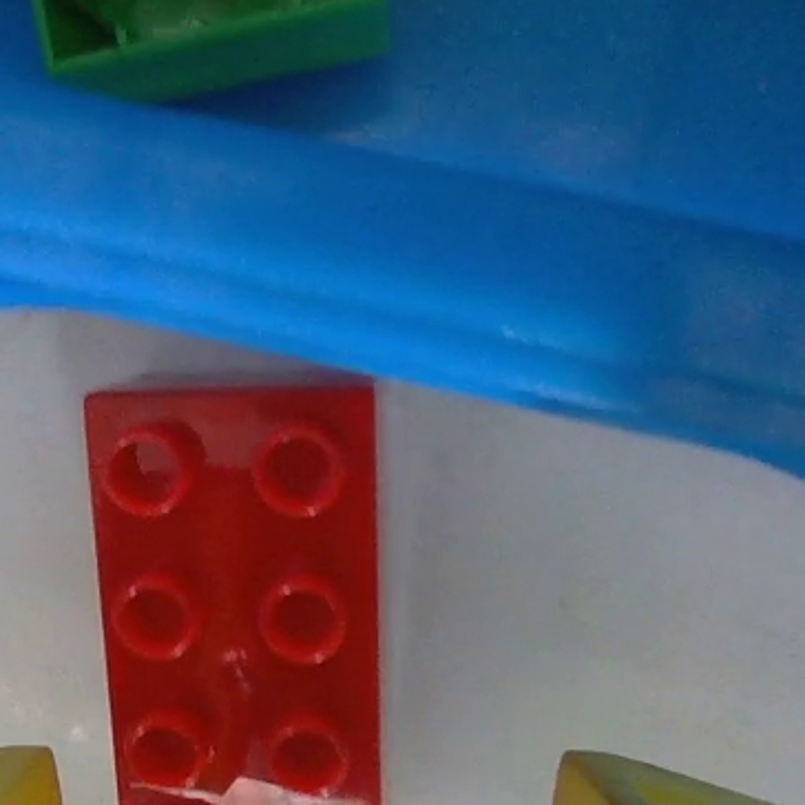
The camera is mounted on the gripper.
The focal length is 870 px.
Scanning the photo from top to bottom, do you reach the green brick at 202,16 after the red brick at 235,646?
no
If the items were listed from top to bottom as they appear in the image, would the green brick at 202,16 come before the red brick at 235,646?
yes
